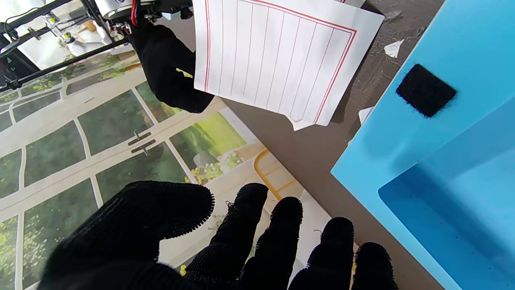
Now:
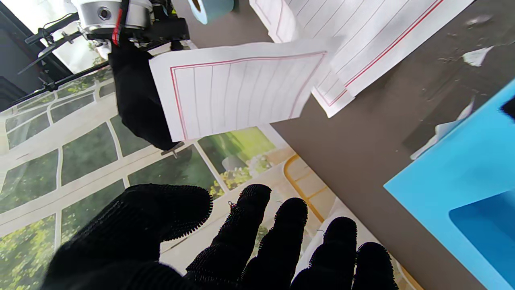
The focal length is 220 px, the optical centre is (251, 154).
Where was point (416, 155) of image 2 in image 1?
[350, 141]
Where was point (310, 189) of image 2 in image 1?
[279, 182]
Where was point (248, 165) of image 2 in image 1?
[219, 161]
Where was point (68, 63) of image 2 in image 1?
[36, 60]
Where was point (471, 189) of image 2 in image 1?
[390, 167]
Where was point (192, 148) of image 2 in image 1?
[163, 145]
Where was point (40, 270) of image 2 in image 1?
[1, 273]
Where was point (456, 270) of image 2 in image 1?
[404, 250]
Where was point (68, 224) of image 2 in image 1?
[31, 225]
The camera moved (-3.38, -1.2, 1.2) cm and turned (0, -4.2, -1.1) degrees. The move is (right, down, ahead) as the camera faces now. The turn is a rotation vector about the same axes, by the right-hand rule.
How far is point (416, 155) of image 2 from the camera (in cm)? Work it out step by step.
In image 1: (350, 141)
Lens distortion: small
With the camera's turn undone = (350, 141) rotated by (0, 4.2, 1.1) degrees = (370, 143)
Parallax in x = 370 - 416 = -46 px
Pixels from centre = 370 - 251 = 119 px
Depth = (focal length * move right - pixels from centre * move ahead) / parallax = (220 * (-3.38) - 119 * 1.2) / (-46) = (-743.6 - 142.8) / (-46) = -886.4 / (-46) = 19.3 cm
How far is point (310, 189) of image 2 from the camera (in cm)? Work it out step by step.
In image 1: (279, 182)
Lens distortion: small
With the camera's turn undone = (279, 182) rotated by (0, 4.2, 1.1) degrees = (295, 183)
Parallax in x = 295 - 310 = -15 px
Pixels from centre = 295 - 251 = 44 px
Depth = (focal length * move right - pixels from centre * move ahead) / parallax = (220 * (-3.38) - 44 * 1.2) / (-15) = (-743.6 - 52.8) / (-15) = -796.4 / (-15) = 53.1 cm
